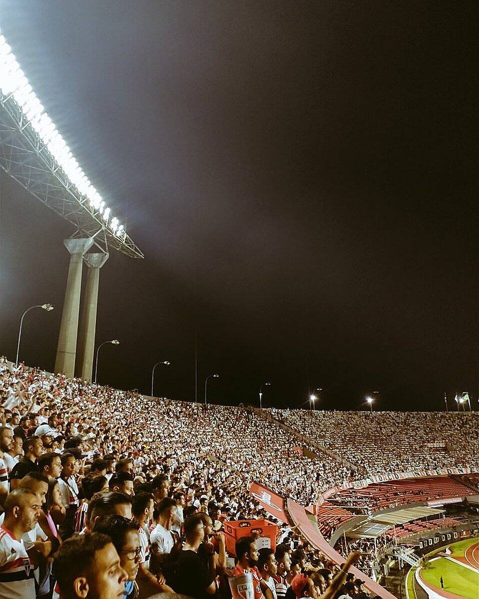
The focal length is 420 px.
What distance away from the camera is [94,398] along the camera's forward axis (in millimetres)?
23750

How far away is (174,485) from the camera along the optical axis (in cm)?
1128

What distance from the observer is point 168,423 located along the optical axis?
28.7 metres

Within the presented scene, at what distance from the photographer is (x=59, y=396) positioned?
19.0 metres

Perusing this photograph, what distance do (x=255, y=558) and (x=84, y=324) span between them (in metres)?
28.6

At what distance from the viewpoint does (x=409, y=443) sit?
48.9 metres

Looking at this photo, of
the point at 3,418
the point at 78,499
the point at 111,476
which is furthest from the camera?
the point at 3,418

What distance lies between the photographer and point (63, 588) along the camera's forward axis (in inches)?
69.6

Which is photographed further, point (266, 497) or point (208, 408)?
point (208, 408)

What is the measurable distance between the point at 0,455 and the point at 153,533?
6.26 feet

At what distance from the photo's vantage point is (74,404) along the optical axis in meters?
19.0

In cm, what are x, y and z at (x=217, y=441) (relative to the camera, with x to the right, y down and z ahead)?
(-161, 1040, 3112)

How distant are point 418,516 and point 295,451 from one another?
1171 centimetres

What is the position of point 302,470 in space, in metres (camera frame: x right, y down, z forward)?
(5.01, 13.50, 33.56)

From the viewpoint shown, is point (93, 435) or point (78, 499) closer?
point (78, 499)

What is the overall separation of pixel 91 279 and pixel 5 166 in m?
11.3

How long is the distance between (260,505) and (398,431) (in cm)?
3761

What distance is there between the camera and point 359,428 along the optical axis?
50.3 m

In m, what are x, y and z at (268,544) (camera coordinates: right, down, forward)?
(0.48, 4.03, 6.97)

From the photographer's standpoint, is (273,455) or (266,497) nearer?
(266,497)

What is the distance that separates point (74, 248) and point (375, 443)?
36989 millimetres

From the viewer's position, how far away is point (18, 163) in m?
21.0

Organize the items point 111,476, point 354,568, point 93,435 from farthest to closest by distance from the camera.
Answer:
1. point 354,568
2. point 93,435
3. point 111,476
